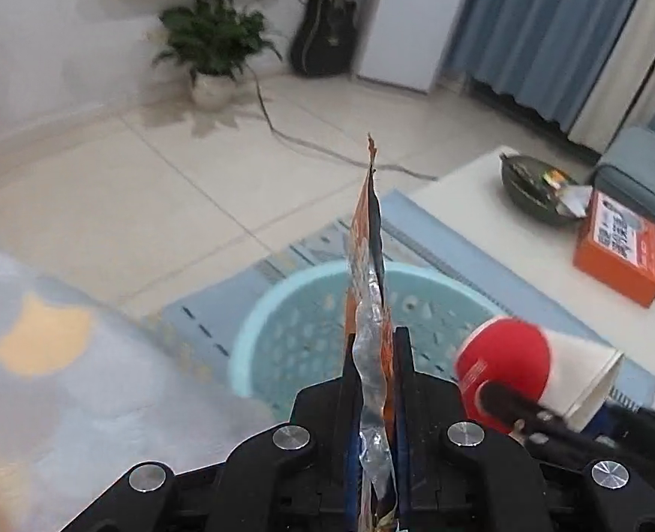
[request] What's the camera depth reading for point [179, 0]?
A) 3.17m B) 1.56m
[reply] B) 1.56m
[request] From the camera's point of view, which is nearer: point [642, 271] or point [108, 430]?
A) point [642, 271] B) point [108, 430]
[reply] B) point [108, 430]
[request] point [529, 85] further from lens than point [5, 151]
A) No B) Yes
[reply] B) Yes
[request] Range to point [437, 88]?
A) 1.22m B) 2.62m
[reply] B) 2.62m
